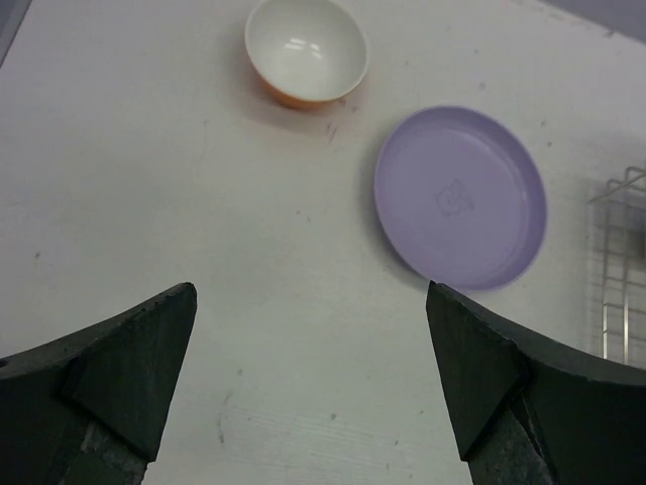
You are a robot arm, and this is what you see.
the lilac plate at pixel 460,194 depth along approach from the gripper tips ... 24.1 cm
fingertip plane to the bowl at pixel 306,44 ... 33.7 cm
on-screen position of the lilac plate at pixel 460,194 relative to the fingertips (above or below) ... above
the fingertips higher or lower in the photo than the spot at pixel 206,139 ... lower
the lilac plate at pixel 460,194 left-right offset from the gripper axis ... right: 15.1 cm
